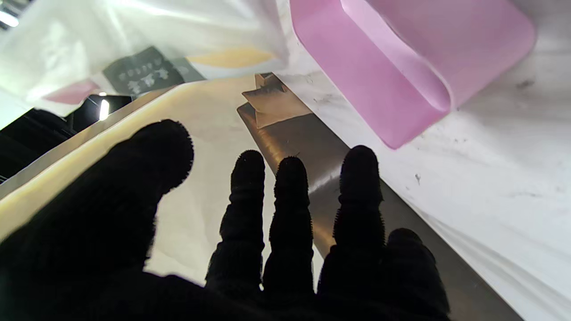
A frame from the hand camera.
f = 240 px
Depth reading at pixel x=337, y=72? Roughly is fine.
Approximately 245 mm.
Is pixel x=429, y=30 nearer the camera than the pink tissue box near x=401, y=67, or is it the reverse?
Pixel x=429, y=30.
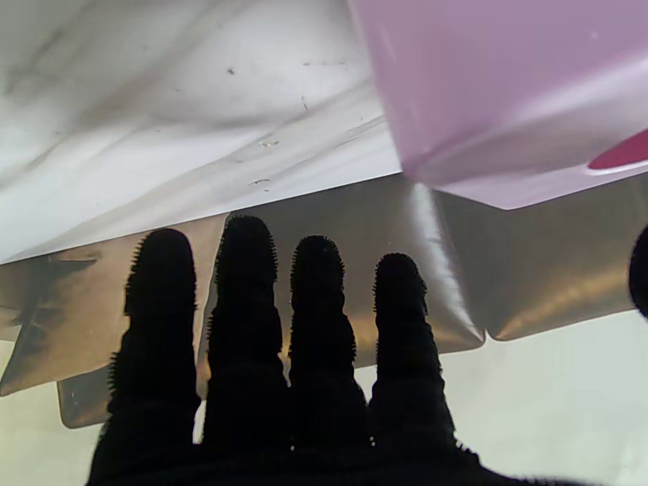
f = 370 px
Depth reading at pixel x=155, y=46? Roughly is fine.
Approximately 127 mm.
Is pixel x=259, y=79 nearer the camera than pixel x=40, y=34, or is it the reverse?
Pixel x=40, y=34.
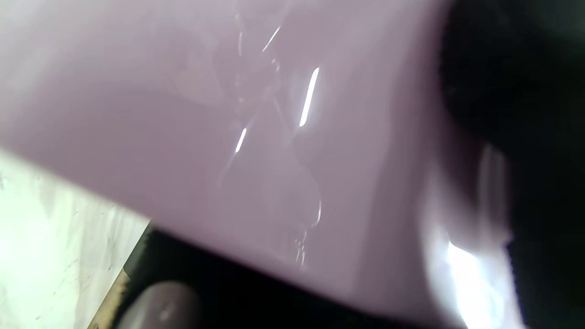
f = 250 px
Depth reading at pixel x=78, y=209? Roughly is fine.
Approximately 252 mm.
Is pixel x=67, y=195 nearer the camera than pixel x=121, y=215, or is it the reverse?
Pixel x=67, y=195.
